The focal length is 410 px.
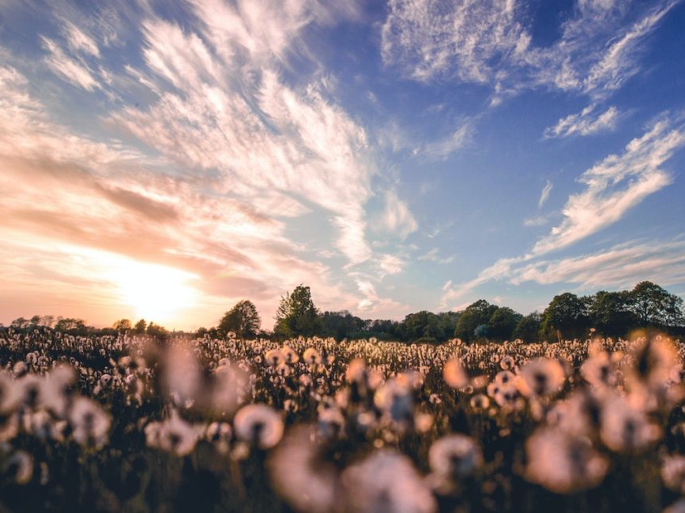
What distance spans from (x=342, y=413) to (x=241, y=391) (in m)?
2.21

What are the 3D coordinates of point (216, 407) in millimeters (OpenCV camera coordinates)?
(-1325, 1618, 4481)

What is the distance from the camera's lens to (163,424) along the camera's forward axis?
3.57m

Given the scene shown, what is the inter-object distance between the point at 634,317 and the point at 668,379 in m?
60.4

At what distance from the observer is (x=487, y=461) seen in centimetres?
292

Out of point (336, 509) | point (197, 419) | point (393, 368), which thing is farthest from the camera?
point (393, 368)

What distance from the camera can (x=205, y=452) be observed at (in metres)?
3.06

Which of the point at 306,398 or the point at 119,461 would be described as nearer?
the point at 119,461

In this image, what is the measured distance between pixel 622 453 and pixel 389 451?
4.76 feet

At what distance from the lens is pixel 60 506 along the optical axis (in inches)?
104

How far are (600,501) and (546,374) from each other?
761 mm

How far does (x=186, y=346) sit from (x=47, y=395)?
10065 mm

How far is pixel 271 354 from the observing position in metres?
4.41

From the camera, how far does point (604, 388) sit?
3.39 m

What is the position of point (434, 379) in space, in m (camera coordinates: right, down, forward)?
(1.40, 1.87, 6.19)

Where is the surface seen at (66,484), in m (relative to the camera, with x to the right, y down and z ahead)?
(-1.84, 1.53, 2.88)

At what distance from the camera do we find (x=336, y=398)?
4.02m

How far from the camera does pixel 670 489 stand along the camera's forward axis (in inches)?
90.2

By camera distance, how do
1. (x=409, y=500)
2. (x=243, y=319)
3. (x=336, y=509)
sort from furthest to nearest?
(x=243, y=319) → (x=336, y=509) → (x=409, y=500)

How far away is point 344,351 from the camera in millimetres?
11981

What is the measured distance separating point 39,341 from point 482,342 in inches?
646

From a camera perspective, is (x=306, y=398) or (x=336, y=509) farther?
(x=306, y=398)

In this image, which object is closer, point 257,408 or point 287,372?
point 257,408
